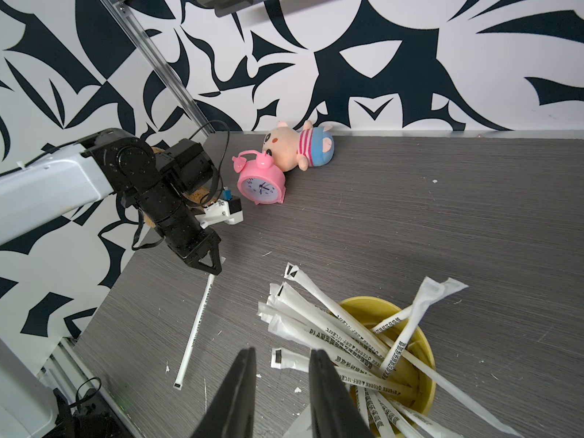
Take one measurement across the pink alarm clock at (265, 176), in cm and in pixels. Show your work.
Physical span: about 9.9 cm
Edge pixels: (238, 182), (283, 173)
Apparent span = sqrt((283 - 238)^2 + (182 - 173)^2) = 46 px
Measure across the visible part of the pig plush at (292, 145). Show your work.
Physical span: about 16.0 cm
Edge pixels: (262, 148), (333, 143)
Apparent span = sqrt((333 - 262)^2 + (148 - 143)^2) = 71 px
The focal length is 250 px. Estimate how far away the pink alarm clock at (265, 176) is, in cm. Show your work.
Distance from the camera = focal length * physical span / apparent span = 250 * 9.9 / 46 = 53.8 cm
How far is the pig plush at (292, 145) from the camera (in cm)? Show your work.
Distance from the camera = focal length * physical span / apparent span = 250 * 16.0 / 71 = 56.3 cm
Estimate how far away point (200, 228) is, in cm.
43.0
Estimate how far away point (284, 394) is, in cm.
39.0
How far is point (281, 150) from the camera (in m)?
0.543
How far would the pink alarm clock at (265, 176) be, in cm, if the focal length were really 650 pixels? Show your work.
Distance from the camera = focal length * physical span / apparent span = 650 * 9.9 / 46 = 139.9 cm
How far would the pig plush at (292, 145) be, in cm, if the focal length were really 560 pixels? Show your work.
Distance from the camera = focal length * physical span / apparent span = 560 * 16.0 / 71 = 126.2 cm
